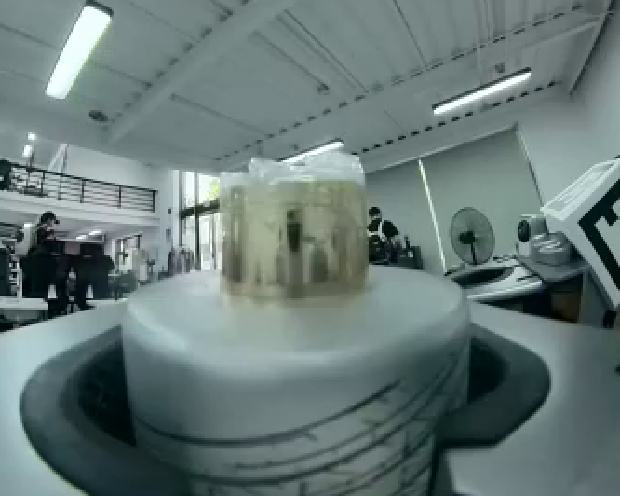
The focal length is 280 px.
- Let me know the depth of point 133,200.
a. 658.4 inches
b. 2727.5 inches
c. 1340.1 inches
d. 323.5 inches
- d
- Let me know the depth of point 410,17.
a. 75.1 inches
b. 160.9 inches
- a
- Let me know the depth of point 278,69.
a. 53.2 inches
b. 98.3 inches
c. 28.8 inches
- b
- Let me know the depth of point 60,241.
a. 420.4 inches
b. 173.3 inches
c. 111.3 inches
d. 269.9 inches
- c
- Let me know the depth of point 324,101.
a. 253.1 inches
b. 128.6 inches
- b
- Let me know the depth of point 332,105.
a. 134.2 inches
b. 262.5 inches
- a
